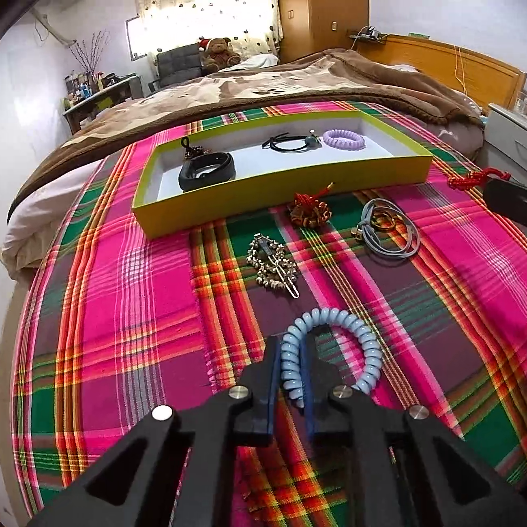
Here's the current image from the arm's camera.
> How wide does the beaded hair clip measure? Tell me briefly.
Somewhere near 3.7 centimetres.
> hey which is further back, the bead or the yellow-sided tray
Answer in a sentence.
The more distant is the bead.
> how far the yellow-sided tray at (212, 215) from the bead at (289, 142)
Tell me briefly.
Close to 16.0 centimetres.
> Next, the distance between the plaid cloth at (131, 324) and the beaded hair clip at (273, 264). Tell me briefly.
About 10.2 centimetres apart.
